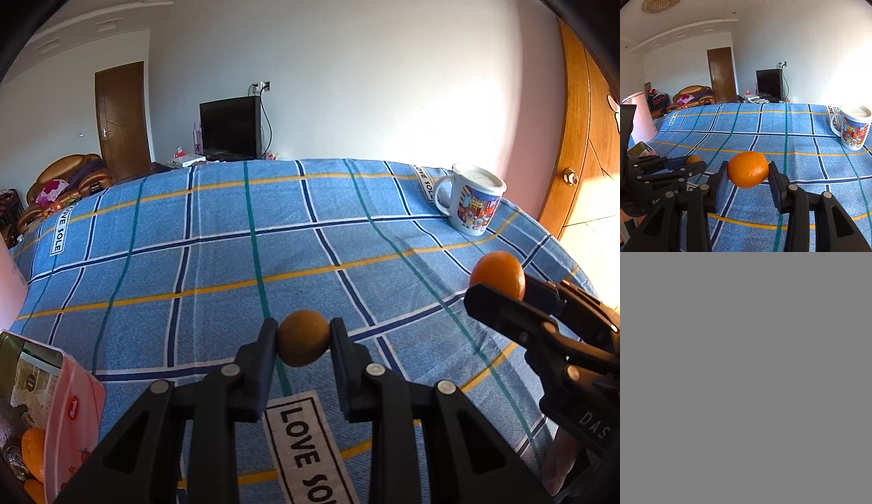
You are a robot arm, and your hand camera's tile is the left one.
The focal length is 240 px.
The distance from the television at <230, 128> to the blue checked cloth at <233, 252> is 62 in.
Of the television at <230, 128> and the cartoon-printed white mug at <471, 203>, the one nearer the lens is the cartoon-printed white mug.
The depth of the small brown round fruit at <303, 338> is 4 in.
